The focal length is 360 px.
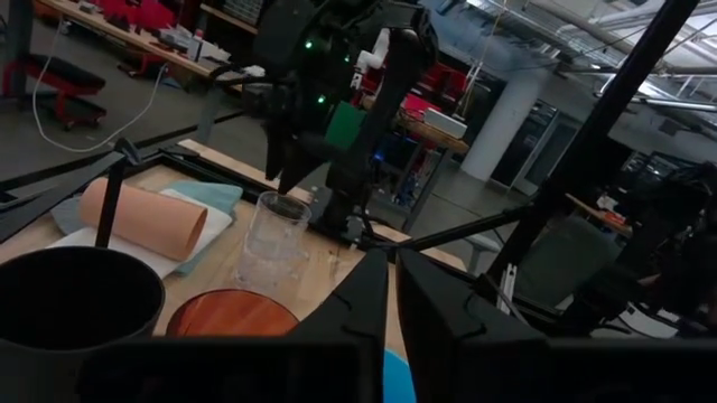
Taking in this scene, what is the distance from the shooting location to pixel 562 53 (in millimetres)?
5196

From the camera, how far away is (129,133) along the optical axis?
113.68 inches

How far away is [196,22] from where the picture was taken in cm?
478.3

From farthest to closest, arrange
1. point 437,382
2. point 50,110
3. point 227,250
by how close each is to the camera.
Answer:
point 50,110, point 227,250, point 437,382

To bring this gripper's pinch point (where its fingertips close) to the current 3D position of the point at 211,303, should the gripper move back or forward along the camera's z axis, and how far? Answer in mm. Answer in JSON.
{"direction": "forward", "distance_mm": 134}

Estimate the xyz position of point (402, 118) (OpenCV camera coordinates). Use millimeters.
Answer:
(289, -601, 2509)

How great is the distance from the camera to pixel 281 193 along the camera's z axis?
19.49 inches

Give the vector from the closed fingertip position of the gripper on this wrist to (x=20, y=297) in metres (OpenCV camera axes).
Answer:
(-0.185, 0.028, 0.075)

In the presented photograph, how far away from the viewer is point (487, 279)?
2.595ft

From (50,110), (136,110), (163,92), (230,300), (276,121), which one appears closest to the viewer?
(230,300)

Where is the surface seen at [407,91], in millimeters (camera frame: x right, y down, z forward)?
(85, -209, 667)

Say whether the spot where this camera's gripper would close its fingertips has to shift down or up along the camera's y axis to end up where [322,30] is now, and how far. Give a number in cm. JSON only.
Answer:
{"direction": "up", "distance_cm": 21.1}

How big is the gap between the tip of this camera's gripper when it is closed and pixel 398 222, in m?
3.07

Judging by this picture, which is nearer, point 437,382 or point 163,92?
point 437,382

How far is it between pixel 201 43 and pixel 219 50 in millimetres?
299

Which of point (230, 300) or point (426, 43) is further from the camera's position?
point (426, 43)

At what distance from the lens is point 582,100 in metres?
5.27

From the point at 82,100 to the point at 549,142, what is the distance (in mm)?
5631

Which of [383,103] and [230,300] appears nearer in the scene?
[230,300]

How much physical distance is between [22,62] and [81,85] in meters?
0.35

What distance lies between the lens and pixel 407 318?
88 mm

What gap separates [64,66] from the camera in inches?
99.83

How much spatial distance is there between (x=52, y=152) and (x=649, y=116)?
22.093ft

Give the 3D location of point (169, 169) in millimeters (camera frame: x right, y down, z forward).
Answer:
(-378, -70, 713)

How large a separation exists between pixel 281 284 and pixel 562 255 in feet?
4.49

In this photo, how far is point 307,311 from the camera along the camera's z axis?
1.722 feet

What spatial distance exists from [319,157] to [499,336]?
0.42 metres
